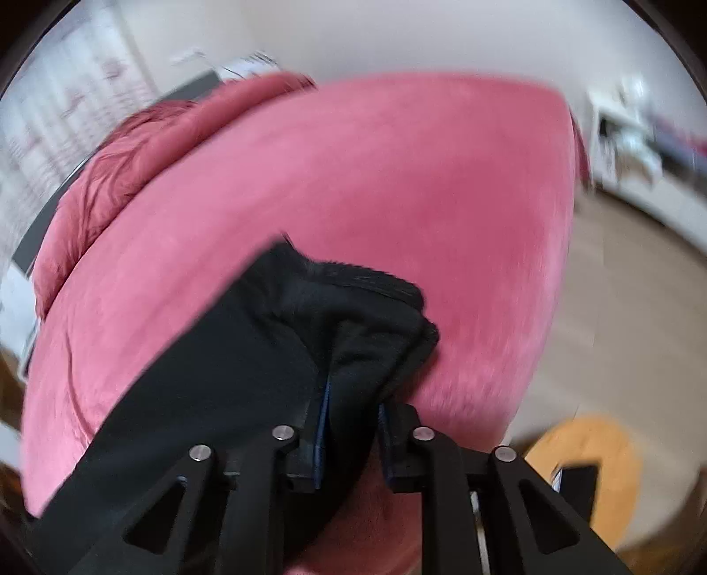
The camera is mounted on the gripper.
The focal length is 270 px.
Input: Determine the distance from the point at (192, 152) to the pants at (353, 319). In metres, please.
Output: 1.142m
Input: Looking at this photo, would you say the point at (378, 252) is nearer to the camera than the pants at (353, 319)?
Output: no
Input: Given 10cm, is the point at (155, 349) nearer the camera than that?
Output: no
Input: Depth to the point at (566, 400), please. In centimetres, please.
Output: 53.4cm
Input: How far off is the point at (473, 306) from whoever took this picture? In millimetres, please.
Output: 151mm
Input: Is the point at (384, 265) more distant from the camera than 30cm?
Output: no
